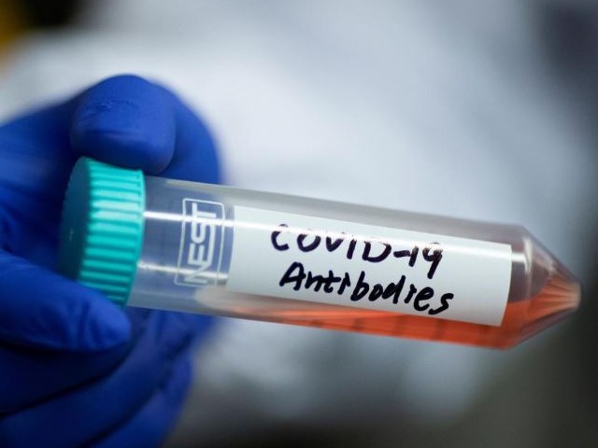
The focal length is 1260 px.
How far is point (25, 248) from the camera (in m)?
0.332
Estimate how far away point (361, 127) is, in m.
0.380
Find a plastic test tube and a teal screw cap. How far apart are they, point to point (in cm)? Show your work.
Plastic test tube: at (306, 259), depth ≈ 29.1 cm
Teal screw cap: at (103, 227), depth ≈ 27.9 cm
Gap across the image ≈ 4.6 cm
Depth gap = 29.1 − 27.9 = 1.2 cm
Distance = √(gap across the image² + depth gap²) = √(4.6² + 1.2²) = 4.8 cm
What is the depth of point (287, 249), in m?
0.289
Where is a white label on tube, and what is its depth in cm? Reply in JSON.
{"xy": [369, 265], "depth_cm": 29.4}
